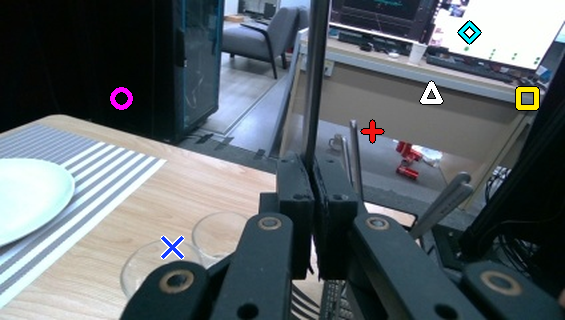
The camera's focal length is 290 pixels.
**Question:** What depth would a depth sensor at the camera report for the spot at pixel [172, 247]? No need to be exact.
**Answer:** 0.3 metres

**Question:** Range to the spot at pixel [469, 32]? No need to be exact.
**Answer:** 1.6 metres

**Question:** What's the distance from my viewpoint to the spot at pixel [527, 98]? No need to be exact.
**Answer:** 1.4 metres

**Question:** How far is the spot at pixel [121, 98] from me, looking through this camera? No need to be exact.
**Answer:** 1.5 metres

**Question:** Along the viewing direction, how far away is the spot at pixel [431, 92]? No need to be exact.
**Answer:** 1.5 metres

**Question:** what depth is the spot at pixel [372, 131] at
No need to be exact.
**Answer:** 1.7 metres

